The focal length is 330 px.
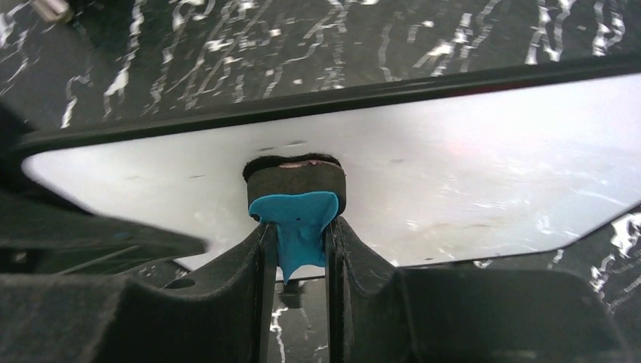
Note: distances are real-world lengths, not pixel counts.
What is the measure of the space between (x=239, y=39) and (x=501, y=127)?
25.0 cm

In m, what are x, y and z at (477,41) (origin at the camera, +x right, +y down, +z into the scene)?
(0.136, -0.124, 0.283)

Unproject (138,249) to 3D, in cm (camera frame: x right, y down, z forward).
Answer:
(-9.0, 3.2, 16.1)

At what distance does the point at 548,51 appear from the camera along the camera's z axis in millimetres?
281

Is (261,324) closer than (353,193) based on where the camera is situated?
Yes

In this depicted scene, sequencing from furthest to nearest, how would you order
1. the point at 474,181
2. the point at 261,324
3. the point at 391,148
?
the point at 474,181
the point at 391,148
the point at 261,324

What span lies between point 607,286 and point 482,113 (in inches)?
11.65

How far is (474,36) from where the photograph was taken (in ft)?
0.928

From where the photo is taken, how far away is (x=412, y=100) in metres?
0.102

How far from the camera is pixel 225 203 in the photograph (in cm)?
14.7

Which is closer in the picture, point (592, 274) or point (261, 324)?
point (261, 324)

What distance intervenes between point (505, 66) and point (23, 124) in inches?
12.88

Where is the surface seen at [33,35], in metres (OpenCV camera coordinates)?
(-0.268, -0.140, 0.303)

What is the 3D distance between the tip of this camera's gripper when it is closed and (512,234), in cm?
15.6

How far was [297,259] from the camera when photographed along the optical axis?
0.144m

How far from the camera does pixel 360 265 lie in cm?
8.7

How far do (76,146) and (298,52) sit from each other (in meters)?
0.221

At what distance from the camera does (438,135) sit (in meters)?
0.119

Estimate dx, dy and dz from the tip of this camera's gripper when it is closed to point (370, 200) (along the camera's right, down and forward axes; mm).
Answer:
(32, -10, 10)

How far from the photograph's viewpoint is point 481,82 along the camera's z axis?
3.88 inches

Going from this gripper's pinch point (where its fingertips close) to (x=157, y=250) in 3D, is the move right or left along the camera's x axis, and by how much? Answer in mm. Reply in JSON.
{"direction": "left", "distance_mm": 76}

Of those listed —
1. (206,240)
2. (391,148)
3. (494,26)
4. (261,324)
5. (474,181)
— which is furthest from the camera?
(494,26)

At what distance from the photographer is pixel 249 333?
3.06 inches

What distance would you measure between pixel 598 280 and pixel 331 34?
0.325 m

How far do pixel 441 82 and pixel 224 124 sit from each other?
0.069m

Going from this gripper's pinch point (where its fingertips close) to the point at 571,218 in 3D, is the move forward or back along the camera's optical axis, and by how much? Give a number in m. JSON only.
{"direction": "forward", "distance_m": 0.053}

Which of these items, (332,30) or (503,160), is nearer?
(503,160)
